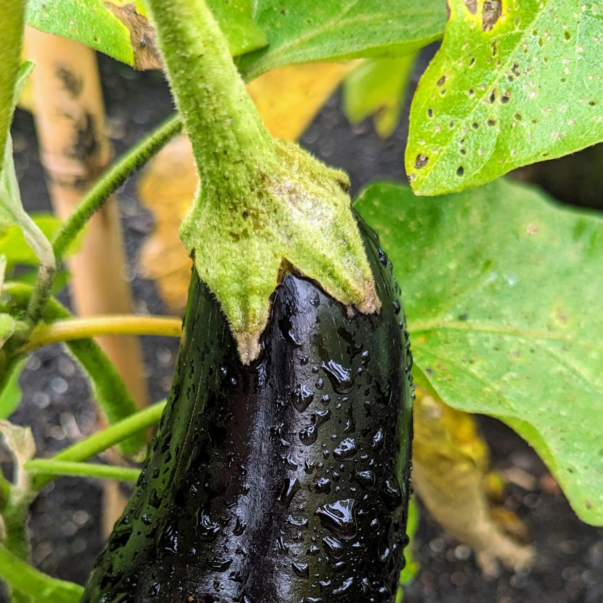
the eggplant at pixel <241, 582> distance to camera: 12.5 inches.
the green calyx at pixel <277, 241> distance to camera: 12.3 inches.
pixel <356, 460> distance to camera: 12.4 inches.
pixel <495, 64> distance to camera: 12.7 inches.
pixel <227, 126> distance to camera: 11.7 inches.
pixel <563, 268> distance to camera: 16.8 inches.
